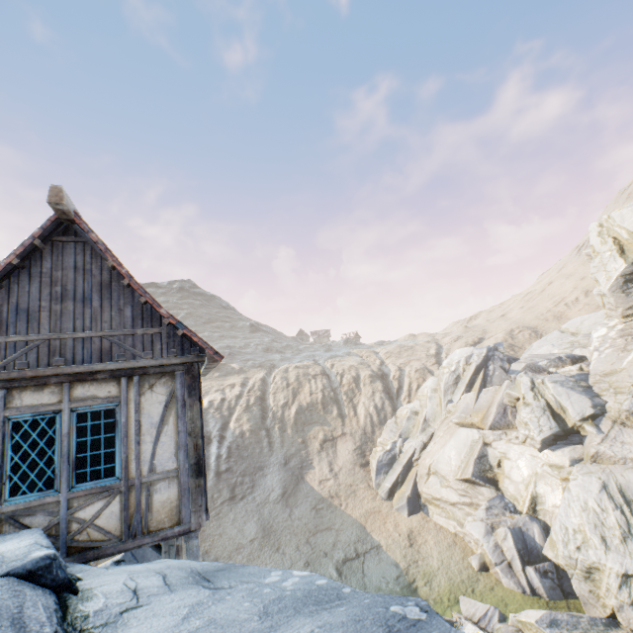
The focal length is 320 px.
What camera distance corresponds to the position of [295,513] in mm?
23984

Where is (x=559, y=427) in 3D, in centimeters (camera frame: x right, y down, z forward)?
(1512, 693, 1970)

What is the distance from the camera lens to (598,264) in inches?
982

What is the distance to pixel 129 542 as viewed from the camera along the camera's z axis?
532 centimetres

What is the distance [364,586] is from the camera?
17.4 meters

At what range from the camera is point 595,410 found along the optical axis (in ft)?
62.6

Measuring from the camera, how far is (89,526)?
521cm

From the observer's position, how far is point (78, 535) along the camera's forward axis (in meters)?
5.15

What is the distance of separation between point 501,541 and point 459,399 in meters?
11.9

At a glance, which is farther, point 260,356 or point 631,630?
point 260,356

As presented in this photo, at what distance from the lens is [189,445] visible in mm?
5992

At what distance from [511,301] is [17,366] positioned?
8091cm

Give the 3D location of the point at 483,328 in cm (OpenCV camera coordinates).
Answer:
(2932, 218, 5569)

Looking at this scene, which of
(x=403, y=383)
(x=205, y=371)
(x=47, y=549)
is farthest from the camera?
(x=403, y=383)

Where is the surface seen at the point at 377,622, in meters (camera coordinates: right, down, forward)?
(0.55, 2.78, 2.87)

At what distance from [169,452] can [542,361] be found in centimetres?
2865

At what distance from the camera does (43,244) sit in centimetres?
555

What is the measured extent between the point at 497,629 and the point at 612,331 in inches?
822

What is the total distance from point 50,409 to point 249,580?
4.24 metres

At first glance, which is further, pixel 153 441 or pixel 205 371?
pixel 205 371

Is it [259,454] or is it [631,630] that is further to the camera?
[259,454]

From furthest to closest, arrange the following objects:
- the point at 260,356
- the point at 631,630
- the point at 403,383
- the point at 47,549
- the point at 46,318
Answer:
the point at 260,356, the point at 403,383, the point at 631,630, the point at 46,318, the point at 47,549

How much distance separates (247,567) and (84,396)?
393cm
